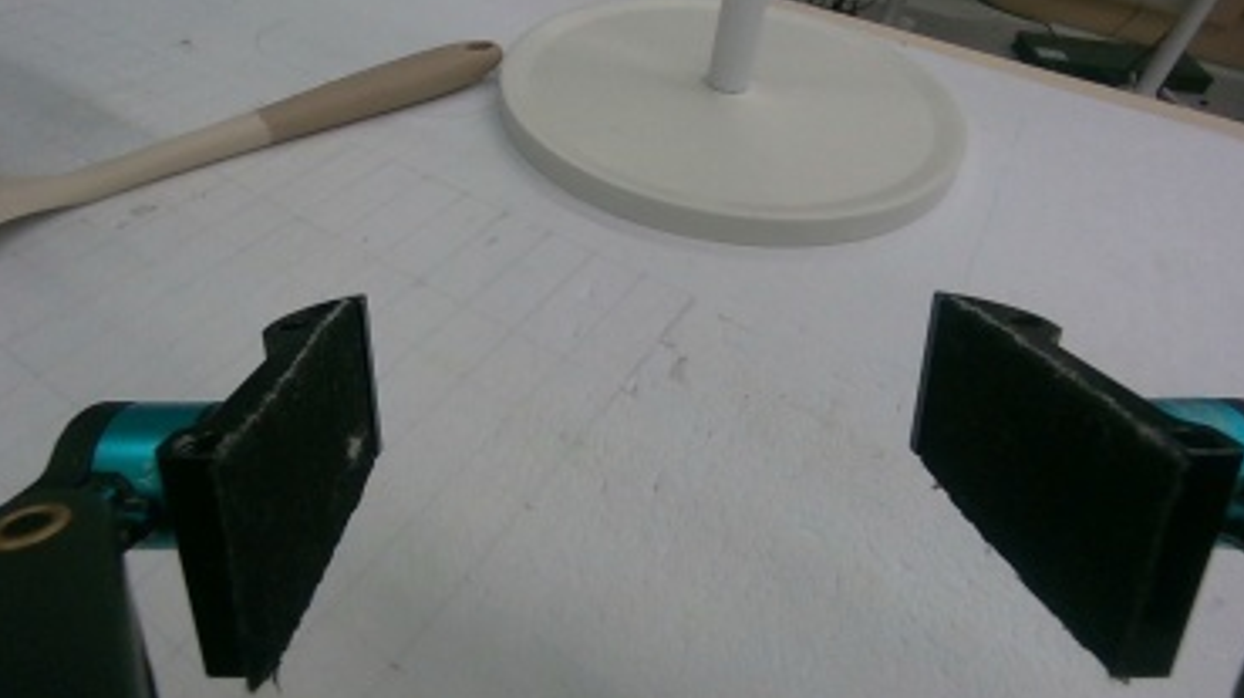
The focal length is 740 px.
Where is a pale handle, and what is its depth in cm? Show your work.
Position in the image: (419, 79)
Edge pixels: (11, 211), (502, 50)
Apparent size = sqrt((502 - 11)^2 + (211 - 50)^2) = 517 px
Actual size: about 20.4 cm
Depth = focal length * actual size / apparent size = 740 * 20.4 / 517 = 29.2 cm
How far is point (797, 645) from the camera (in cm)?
16.3
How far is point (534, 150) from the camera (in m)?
0.293
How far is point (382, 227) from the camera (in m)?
0.264
